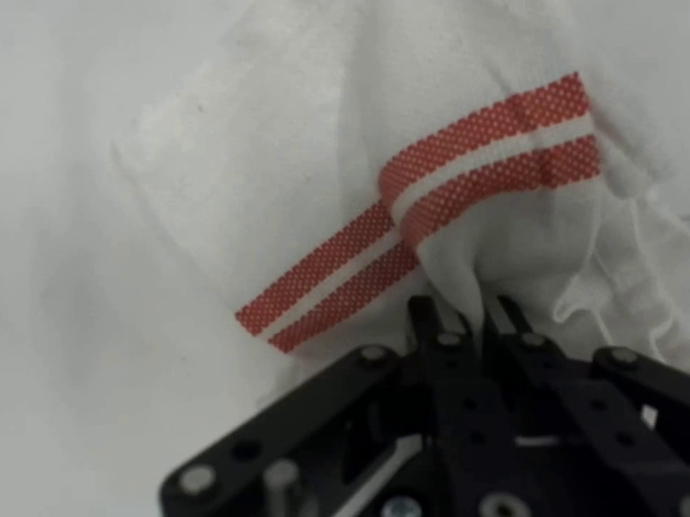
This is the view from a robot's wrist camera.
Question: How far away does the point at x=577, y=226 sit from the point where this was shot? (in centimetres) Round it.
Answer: It's roughly 16 centimetres from the lens.

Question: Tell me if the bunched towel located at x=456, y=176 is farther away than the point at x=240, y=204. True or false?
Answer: False.

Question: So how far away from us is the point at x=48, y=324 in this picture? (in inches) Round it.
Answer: Around 8 inches.

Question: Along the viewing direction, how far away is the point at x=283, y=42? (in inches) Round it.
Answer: Depth: 7 inches.

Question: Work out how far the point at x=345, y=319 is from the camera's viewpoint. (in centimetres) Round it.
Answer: 19 centimetres, roughly.

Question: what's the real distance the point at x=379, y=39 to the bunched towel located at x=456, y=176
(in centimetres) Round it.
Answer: Estimated: 5 centimetres.

